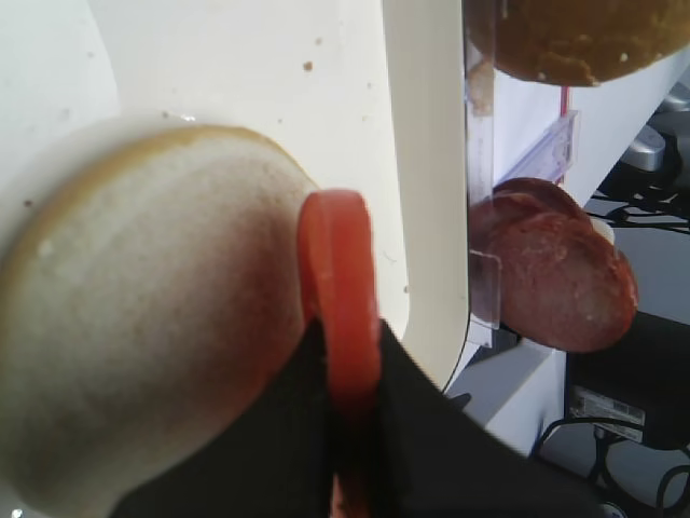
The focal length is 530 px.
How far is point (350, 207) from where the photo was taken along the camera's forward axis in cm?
9.6

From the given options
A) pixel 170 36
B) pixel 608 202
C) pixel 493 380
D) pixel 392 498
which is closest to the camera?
pixel 392 498

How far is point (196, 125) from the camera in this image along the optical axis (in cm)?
12.4

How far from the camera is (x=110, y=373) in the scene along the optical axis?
10.5cm

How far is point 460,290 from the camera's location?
0.22 metres

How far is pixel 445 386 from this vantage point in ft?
0.74

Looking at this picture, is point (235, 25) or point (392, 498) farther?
point (235, 25)

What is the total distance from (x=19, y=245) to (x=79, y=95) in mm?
30

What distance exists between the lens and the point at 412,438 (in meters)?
0.07

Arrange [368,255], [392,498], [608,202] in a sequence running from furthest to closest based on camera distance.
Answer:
[608,202] > [368,255] > [392,498]

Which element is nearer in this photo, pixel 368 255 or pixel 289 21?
pixel 368 255

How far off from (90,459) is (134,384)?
1.6cm

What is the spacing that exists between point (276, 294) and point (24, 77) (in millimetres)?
70

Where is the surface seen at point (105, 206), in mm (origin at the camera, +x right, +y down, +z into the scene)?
(-45, -5, 98)

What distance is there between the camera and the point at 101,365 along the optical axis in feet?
0.34

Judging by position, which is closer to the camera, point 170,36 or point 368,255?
point 368,255

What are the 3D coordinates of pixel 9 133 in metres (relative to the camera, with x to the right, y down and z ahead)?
(-0.059, -0.018, 0.094)

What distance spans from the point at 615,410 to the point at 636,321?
2.75 inches

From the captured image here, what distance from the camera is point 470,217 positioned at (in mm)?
206

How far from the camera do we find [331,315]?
92 mm

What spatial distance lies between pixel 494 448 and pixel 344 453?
34 millimetres

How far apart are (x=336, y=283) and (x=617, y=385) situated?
0.37m

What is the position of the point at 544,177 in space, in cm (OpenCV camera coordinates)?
(12.1, -3.4, 32.3)
